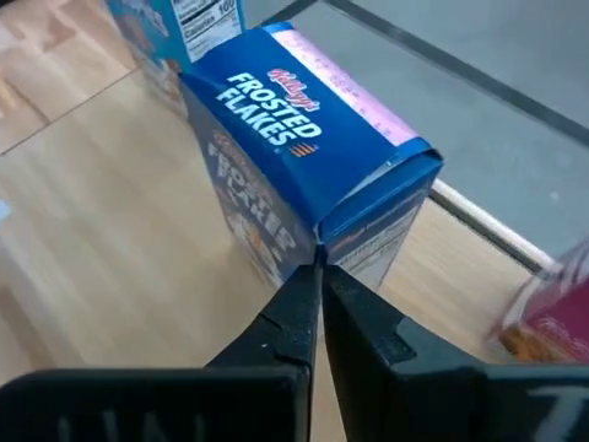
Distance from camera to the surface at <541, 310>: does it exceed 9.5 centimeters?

Yes.

